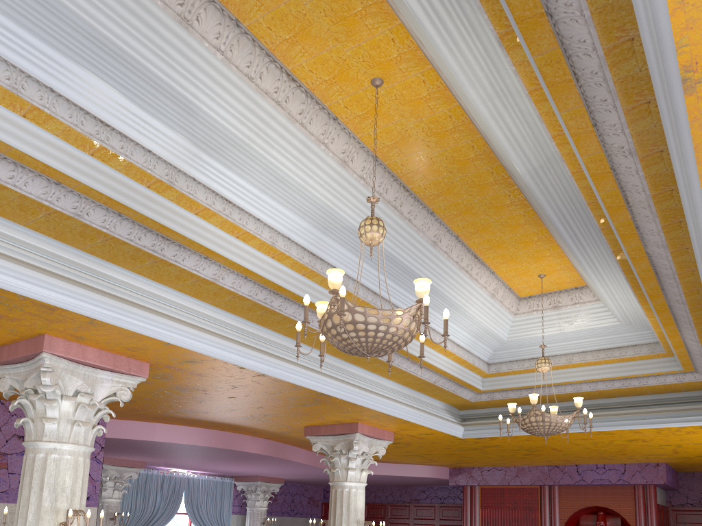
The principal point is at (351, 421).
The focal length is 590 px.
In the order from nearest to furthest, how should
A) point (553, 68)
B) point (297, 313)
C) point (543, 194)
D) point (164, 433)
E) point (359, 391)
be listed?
point (553, 68)
point (543, 194)
point (297, 313)
point (359, 391)
point (164, 433)

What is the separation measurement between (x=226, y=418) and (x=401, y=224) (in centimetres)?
436

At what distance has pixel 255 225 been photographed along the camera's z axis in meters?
4.95

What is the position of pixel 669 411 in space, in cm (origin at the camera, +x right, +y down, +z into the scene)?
(450, -13, 830)

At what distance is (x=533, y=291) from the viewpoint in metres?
7.98

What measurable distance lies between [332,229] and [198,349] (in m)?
1.66

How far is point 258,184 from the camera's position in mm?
4748

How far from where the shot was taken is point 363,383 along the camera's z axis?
7.76 m

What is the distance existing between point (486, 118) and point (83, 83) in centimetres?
257

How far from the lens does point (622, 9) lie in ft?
7.60

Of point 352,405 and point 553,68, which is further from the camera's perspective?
point 352,405

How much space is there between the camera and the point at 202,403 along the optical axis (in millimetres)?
7799

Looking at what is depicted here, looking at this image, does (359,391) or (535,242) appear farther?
(359,391)

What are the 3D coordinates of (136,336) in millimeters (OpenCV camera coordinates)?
(-1815, -711, 4959)

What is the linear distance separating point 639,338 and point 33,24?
7.39 metres

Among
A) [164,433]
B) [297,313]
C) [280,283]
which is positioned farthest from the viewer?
[164,433]

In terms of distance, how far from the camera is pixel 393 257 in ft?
19.8

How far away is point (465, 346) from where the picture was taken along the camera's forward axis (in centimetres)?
839

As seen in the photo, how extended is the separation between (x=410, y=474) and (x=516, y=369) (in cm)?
629

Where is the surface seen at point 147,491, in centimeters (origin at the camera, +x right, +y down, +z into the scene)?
(-497, 172, 1431)

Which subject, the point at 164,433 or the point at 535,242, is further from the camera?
the point at 164,433

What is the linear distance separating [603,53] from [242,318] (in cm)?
421

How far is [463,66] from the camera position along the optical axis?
11.4 feet
